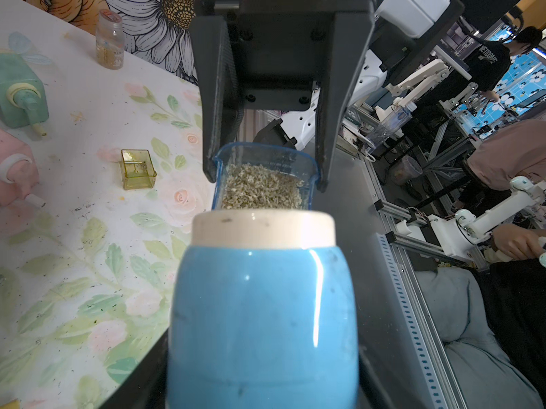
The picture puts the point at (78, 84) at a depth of 430 millimeters.
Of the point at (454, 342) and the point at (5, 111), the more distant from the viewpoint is the point at (454, 342).
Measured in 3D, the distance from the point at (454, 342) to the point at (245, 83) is 986 millimeters.
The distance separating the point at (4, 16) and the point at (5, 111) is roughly 284 millimeters.
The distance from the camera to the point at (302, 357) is 59 millimeters.
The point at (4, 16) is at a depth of 416 millimeters.
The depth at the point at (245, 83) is 164 millimeters.
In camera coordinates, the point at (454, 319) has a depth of 767 millimeters.
